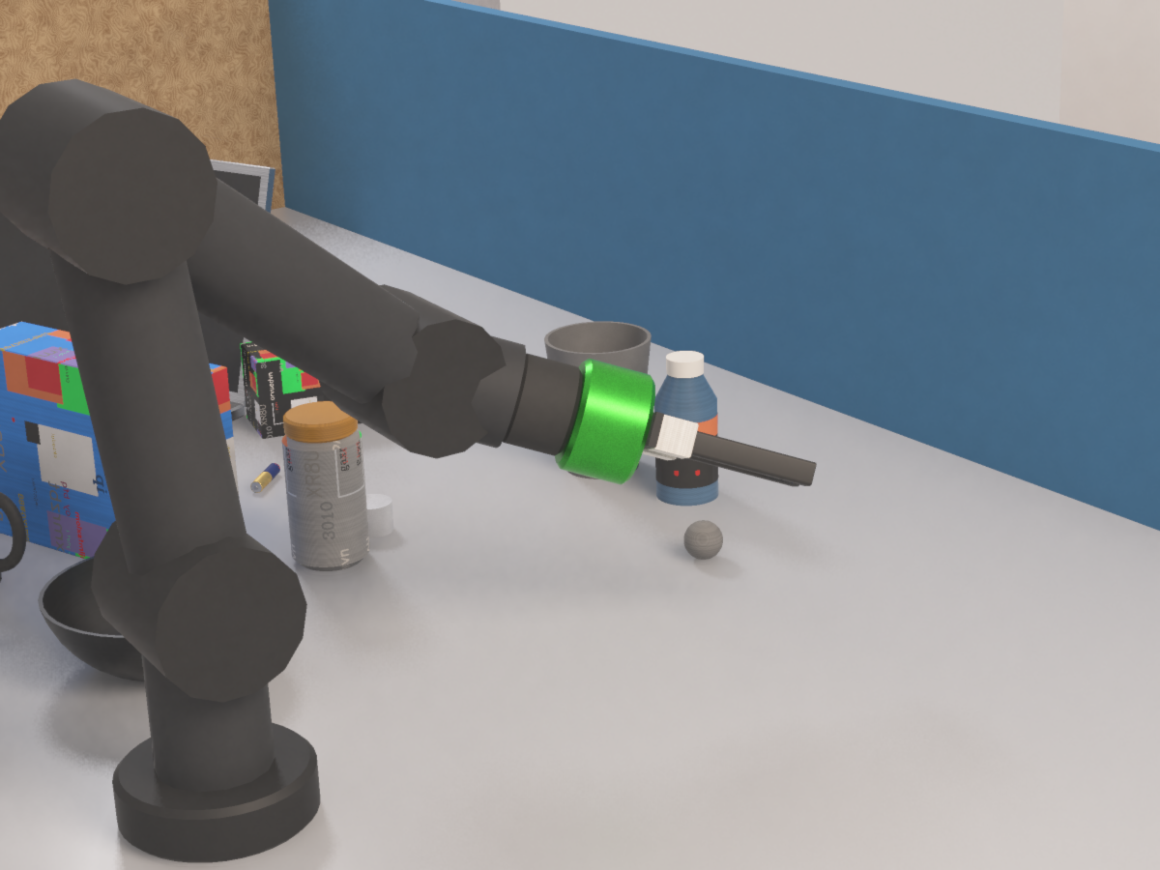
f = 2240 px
<question>How much does the jar at column 325, row 487 measure along its longest side?</question>
<answer>It comes to about 0.13 m.</answer>
<question>For my lab report, what is the width of the jar at column 325, row 487?</question>
<answer>0.06 m wide.</answer>
<question>Quick one: depth of the battery at column 265, row 478?</question>
<answer>1.87 m from the camera.</answer>
